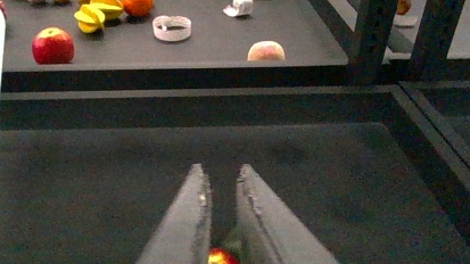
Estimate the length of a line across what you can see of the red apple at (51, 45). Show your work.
Physical span ≈ 9.1 cm
Endpoints: (32, 46), (73, 44)
Apparent span = sqrt((73 - 32)^2 + (46 - 44)^2) = 41 px
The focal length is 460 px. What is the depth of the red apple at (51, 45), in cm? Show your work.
Distance from the camera = focal length * physical span / apparent span = 460 * 9.1 / 41 = 102.1 cm
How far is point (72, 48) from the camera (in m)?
1.052
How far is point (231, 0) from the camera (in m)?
1.368
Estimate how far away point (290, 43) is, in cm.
111.3
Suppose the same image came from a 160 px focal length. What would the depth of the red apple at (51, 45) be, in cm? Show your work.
Distance from the camera = focal length * physical span / apparent span = 160 * 9.1 / 41 = 35.5 cm
